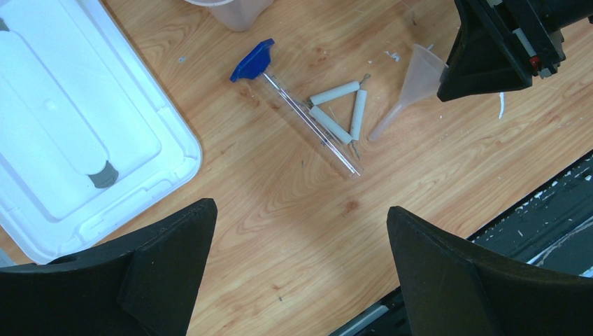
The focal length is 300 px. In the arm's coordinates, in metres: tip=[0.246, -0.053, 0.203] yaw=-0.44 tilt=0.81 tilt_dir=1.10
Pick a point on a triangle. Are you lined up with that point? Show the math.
Triangle: pixel (343, 112)
Where the gripper would land if it went straight down: (296, 177)
Gap right in the image ≈ 0.051 m
Gap up in the image ≈ 0.074 m
Image right, in the arm's axes = (cos(yaw), sin(yaw)) = (cos(-0.44), sin(-0.44)) = (0.905, -0.426)
Image up, in the arm's axes = (-sin(yaw), cos(yaw)) = (0.426, 0.905)
Move = gap right × image right + gap up × image up = 0.051 × (0.905, -0.426) + 0.074 × (0.426, 0.905) = (0.078, 0.045) m
Target = tip + move = (0.246, -0.053) + (0.078, 0.045) = (0.324, -0.008) m
Length of the move = √(0.078² + 0.045²) = 0.090 m
Lined up (within 0.02 m)? 0.090 ≥ 0.02, so no
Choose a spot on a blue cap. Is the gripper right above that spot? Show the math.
Blue cap: pixel (254, 62)
Where the gripper would land if it went straight down: (296, 177)
Gap right in the image ≈ -0.042 m
Gap up in the image ≈ 0.112 m
Image right, in the arm's axes = (cos(yaw), sin(yaw)) = (cos(-0.44), sin(-0.44)) = (0.905, -0.426)
Image up, in the arm's axes = (-sin(yaw), cos(yaw)) = (0.426, 0.905)
Move = gap right × image right + gap up × image up = -0.042 × (0.905, -0.426) + 0.112 × (0.426, 0.905) = (0.010, 0.119) m
Target = tip + move = (0.246, -0.053) + (0.010, 0.119) = (0.256, 0.066) m
Length of the move = √(0.010² + 0.119²) = 0.119 m
Lined up (within 0.02 m)? 0.119 ≥ 0.02, so no
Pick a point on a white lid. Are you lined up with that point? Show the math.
White lid: pixel (70, 140)
Where the gripper would land if it went straight down: (296, 177)
Gap right in the image ≈ -0.245 m
Gap up in the image ≈ 0.036 m
Image right, in the arm's axes = (cos(yaw), sin(yaw)) = (cos(-0.44), sin(-0.44)) = (0.905, -0.426)
Image up, in the arm's axes = (-sin(yaw), cos(yaw)) = (0.426, 0.905)
Move = gap right × image right + gap up × image up = -0.245 × (0.905, -0.426) + 0.036 × (0.426, 0.905) = (-0.206, 0.137) m
Target = tip + move = (0.246, -0.053) + (-0.206, 0.137) = (0.040, 0.084) m
Length of the move = √((-0.206)² + 0.137²) = 0.247 m
Lined up (within 0.02 m)? 0.247 ≥ 0.02, so no
